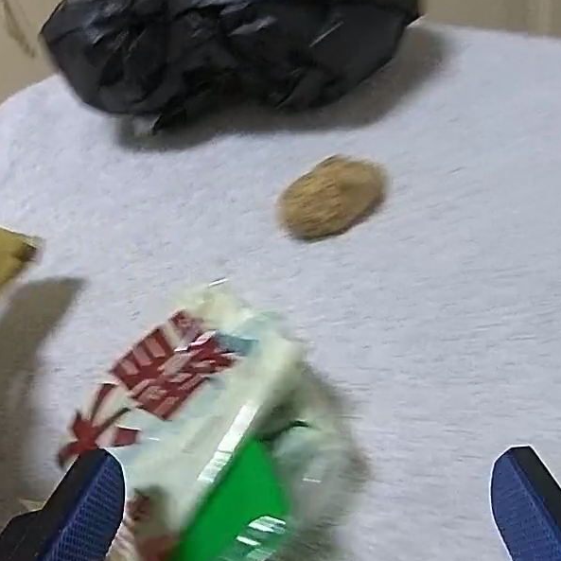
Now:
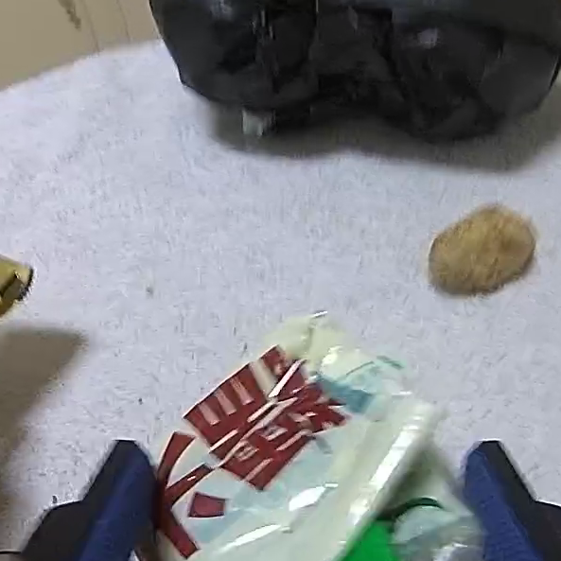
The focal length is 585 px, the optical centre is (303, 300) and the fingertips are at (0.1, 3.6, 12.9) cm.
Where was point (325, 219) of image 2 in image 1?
[203, 197]
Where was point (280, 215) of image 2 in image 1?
[167, 200]
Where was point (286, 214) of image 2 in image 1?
[171, 198]
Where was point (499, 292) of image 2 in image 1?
[349, 232]
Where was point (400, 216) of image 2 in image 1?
[266, 181]
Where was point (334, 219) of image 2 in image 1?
[210, 194]
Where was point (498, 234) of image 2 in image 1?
[337, 181]
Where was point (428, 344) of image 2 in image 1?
[280, 286]
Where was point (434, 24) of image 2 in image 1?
[264, 8]
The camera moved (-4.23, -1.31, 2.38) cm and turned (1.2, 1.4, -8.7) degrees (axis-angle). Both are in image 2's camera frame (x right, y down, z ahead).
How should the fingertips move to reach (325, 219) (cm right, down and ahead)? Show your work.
Same point in image 1: (203, 197)
Lens distortion: small
Corrected for the turn = (203, 197) rotated by (-1.2, -1.4, 8.7) degrees = (205, 194)
Disparity in x = 205 - 325 = -120 px
Pixels from centre = 205 - 303 = -98 px
Depth = (focal length * move right - pixels from centre * move ahead) / disparity = (585 * (-4.23) - (-98) * 2.38) / (-120) = (-2474.55 - (-233.24)) / (-120) = -2241.31 / (-120) = 18.7 cm
Right of the camera = (x - centre x) * depth / focal length = (325 - 303) * 18.7 / 585 = 0.7 cm
Down from the camera = (y - centre y) * depth / focal length = (219 - 300) * 18.7 / 585 = -2.6 cm
From the fingertips = (right, down, depth) - fingertips = (0.7, -2.6, 18.7) - (0.1, 3.6, 12.9) = (0.6, -6.2, 5.8) cm
Is that point where the fingertips would close? no
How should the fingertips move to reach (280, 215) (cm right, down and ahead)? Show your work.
Same point in image 1: (167, 200)
Lens distortion: small
Corrected for the turn = (167, 200) rotated by (-1.2, -1.4, 8.7) degrees = (168, 191)
Disparity in x = 168 - 280 = -112 px
Pixels from centre = 168 - 303 = -135 px
Depth = (focal length * move right - pixels from centre * move ahead) / disparity = (585 * (-4.23) - (-135) * 2.38) / (-112) = (-2474.55 - (-321.3)) / (-112) = -2153.25 / (-112) = 19.2 cm
Right of the camera = (x - centre x) * depth / focal length = (280 - 303) * 19.2 / 585 = -0.8 cm
Down from the camera = (y - centre y) * depth / focal length = (215 - 300) * 19.2 / 585 = -2.8 cm
From the fingertips = (right, down, depth) - fingertips = (-0.8, -2.8, 19.2) - (0.1, 3.6, 12.9) = (-0.9, -6.4, 6.3) cm
Is that point where the fingertips would close? no
